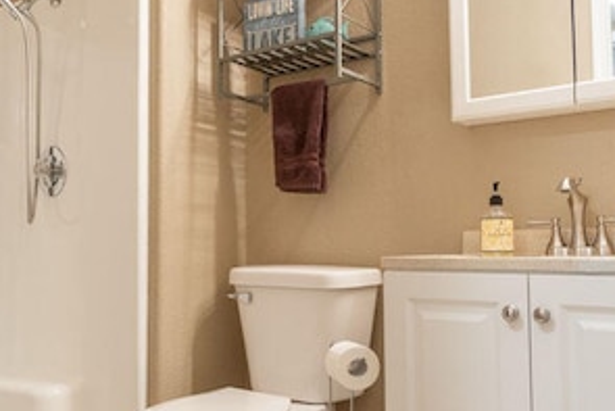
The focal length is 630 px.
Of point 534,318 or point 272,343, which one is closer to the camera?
point 534,318

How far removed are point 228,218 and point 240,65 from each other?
0.53 metres

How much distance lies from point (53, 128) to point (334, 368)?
4.49 feet

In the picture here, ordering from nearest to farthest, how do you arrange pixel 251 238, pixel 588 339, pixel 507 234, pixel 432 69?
pixel 588 339 < pixel 507 234 < pixel 432 69 < pixel 251 238

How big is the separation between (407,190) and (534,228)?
1.33 ft

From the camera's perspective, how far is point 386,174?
195cm

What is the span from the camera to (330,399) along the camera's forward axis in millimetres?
1735

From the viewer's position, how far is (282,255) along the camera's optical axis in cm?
214

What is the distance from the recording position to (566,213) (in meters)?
1.61

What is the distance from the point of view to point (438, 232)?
6.03 feet

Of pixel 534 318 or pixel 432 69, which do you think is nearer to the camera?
pixel 534 318

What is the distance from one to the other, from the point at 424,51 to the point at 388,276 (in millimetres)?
833

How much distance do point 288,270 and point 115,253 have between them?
58cm

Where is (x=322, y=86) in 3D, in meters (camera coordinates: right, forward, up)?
(0.05, 1.96, 0.37)

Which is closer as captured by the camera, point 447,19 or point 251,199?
point 447,19

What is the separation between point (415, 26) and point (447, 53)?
0.14 meters

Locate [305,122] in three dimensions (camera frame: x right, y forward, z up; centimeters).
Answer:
(0, 199, 26)

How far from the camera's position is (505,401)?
1.20 meters

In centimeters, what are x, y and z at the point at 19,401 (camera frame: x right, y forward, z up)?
(-89, 196, -61)

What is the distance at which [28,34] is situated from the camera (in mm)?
2315

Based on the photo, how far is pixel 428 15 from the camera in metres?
1.89

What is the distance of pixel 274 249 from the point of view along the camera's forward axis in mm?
2169

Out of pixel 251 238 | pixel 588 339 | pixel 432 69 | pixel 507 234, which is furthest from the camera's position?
pixel 251 238
